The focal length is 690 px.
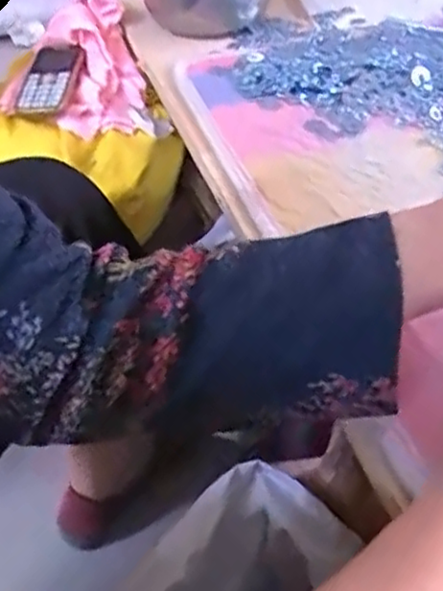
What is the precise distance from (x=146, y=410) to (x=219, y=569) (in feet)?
1.293

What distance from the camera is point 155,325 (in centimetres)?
32.8

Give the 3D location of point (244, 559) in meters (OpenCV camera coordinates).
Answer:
(0.022, 0.249, 0.674)

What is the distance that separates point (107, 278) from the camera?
33.9 cm

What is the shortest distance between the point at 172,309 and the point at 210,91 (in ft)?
1.292

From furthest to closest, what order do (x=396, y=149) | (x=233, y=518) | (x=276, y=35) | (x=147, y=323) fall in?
(x=276, y=35) → (x=233, y=518) → (x=396, y=149) → (x=147, y=323)

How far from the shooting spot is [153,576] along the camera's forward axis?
65.8 centimetres

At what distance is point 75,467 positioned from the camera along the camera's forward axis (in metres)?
0.823

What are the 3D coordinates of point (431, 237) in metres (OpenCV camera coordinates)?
(0.105, -0.029, 0.336)

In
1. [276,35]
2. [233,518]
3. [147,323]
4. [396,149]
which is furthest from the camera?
[276,35]

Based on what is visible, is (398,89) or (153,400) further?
(398,89)

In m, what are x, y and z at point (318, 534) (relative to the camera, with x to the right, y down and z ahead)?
(0.091, 0.222, 0.658)

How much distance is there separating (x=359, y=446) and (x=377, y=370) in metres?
0.059

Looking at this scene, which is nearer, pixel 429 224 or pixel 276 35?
pixel 429 224

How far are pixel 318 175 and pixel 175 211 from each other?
28.1 centimetres

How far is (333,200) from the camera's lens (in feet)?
1.685

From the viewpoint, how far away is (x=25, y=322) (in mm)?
319

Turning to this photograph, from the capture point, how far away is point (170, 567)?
25.45 inches

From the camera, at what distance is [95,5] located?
0.798 m

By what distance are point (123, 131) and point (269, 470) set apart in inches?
15.43

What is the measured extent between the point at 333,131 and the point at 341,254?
11.55 inches

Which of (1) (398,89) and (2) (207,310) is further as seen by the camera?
(1) (398,89)

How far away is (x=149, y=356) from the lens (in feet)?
1.081
